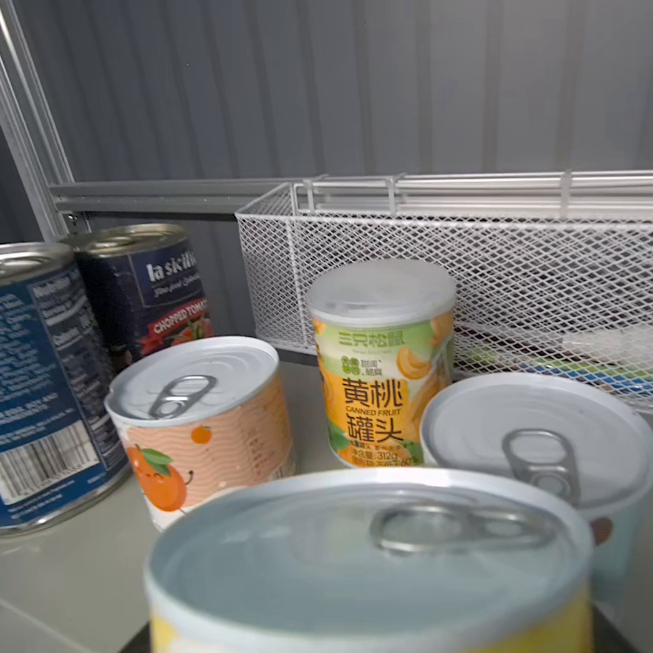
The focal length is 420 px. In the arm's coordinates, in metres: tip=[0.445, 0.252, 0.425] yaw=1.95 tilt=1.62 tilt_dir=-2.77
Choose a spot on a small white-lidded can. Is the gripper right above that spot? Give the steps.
Small white-lidded can: pixel (199, 413)
Where the gripper would land: below the image
Error right in the image ≈ -0.070 m
Error up in the image ≈ 0.080 m
Image right, in the arm's axes = (cos(yaw), sin(yaw)) = (cos(1.95), sin(1.95)) = (-0.370, 0.929)
Image up, in the arm's axes = (-sin(yaw), cos(yaw)) = (-0.929, -0.370)
Move = error right × image right + error up × image up = -0.070 × (-0.370, 0.929) + 0.080 × (-0.929, -0.370) = (-0.048, -0.095) m
New position = tip + move = (0.445, 0.252) + (-0.048, -0.095) = (0.397, 0.157) m
Length of the move = √((-0.048)² + (-0.095)²) = 0.106 m
Lined up (within 0.02 m)? 0.106 ≥ 0.02, so no
